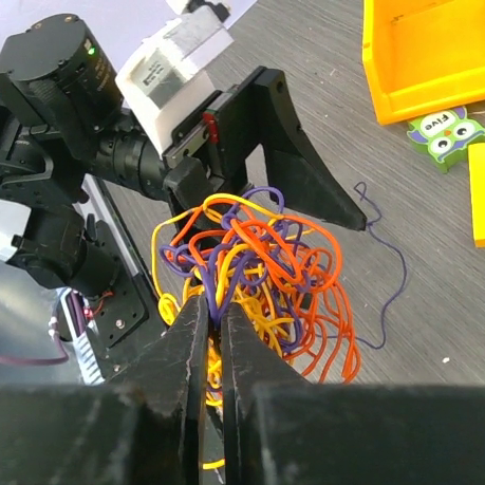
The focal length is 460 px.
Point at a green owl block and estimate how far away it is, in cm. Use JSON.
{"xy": [444, 132], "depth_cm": 42.2}
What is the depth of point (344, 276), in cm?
43.5
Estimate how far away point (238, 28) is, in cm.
70.4
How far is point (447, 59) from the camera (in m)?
0.47
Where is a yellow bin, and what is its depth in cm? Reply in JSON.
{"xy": [437, 42], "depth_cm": 48.9}
